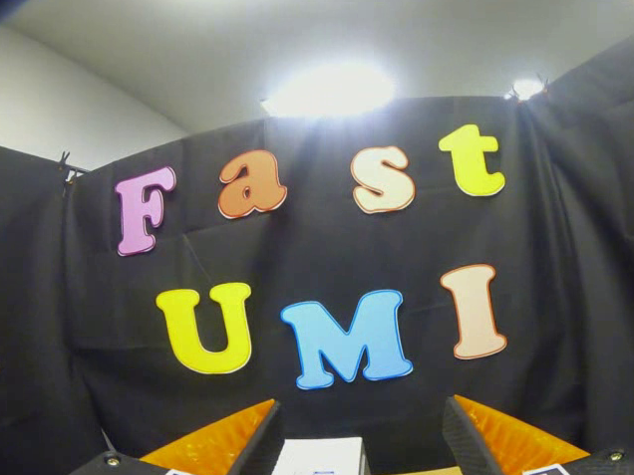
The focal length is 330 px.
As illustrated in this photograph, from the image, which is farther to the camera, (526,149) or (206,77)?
(206,77)

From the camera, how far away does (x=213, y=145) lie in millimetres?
1018

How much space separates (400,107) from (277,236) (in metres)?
0.638

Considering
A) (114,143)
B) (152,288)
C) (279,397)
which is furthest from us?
(114,143)

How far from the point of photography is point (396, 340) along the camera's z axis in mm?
775

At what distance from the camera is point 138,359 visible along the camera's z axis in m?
0.838

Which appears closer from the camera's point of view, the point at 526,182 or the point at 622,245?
the point at 622,245

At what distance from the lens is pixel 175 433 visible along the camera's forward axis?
76.8 cm

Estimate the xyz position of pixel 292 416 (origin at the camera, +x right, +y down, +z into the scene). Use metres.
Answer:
(-0.086, 0.564, 0.761)

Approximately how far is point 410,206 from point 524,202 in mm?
366

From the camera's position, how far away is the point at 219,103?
2.538 meters

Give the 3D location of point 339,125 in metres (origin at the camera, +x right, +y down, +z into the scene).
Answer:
(0.063, -0.415, 0.981)

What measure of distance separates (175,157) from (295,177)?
0.460 meters

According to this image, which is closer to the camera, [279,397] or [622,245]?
[622,245]

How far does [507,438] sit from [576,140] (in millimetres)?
1023

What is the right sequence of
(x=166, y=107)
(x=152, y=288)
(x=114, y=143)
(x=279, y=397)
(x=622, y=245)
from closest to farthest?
(x=622, y=245) < (x=279, y=397) < (x=152, y=288) < (x=114, y=143) < (x=166, y=107)

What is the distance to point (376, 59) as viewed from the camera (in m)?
2.098

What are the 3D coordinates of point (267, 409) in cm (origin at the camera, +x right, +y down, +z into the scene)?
(-2.6, 9.0, 12.8)

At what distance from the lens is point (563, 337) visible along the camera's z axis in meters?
0.658

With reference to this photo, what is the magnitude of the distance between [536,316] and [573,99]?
0.795 meters

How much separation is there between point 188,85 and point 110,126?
742 mm

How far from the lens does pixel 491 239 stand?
0.806 m

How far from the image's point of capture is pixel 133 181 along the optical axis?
1.015 m
